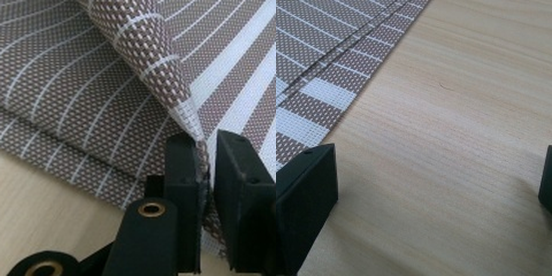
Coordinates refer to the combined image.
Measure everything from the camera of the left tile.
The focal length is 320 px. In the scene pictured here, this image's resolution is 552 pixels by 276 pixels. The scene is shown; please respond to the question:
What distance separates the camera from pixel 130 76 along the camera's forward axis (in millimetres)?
162

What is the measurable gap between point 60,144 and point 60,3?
0.280 feet

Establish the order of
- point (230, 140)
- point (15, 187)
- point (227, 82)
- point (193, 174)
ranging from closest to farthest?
point (193, 174) < point (230, 140) < point (15, 187) < point (227, 82)

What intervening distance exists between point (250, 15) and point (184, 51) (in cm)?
6.3

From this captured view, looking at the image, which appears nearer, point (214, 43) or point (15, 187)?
point (15, 187)

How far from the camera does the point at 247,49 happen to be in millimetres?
192

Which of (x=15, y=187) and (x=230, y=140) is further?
(x=15, y=187)

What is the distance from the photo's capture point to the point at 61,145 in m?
0.15

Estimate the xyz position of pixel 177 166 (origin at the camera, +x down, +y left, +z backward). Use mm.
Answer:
(8, -11, -86)

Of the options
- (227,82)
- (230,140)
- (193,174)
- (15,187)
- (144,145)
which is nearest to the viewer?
(193,174)

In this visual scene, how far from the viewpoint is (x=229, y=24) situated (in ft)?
0.66

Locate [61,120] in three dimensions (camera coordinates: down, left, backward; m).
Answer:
(-0.007, 0.031, -0.137)

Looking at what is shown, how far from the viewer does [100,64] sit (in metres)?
0.17

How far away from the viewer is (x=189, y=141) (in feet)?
0.33

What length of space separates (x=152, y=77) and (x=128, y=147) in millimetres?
42

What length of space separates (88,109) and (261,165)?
80 mm

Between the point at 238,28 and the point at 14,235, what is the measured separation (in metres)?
0.17

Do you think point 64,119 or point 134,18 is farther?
point 64,119

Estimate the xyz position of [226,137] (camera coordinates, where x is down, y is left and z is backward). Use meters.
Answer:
(0.000, -0.030, -0.108)

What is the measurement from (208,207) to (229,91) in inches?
3.54

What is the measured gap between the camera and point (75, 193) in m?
0.15

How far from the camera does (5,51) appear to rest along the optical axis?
155 mm

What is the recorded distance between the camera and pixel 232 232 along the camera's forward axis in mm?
80
